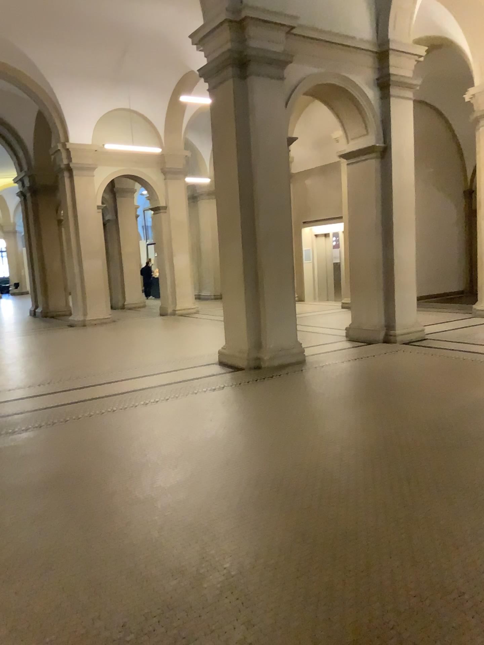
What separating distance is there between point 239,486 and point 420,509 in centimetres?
116

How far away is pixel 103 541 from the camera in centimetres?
299

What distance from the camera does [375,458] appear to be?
3.90 meters

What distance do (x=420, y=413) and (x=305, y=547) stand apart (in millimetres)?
2318

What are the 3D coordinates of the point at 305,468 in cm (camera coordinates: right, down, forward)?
(46, 109, 381)

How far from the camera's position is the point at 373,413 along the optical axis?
4.85 meters

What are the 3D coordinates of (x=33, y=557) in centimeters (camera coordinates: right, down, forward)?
(-112, 130, 288)

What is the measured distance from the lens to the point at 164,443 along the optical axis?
4.50 m

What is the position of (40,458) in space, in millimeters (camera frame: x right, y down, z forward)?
(-1630, 1164, 4348)

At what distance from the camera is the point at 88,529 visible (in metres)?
3.15

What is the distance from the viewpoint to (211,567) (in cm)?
269

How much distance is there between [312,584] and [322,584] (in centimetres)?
5

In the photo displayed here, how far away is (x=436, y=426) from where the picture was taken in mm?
4430

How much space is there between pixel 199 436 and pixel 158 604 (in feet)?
7.34

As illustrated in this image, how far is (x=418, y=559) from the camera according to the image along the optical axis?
2.65 m

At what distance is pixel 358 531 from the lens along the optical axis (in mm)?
2943
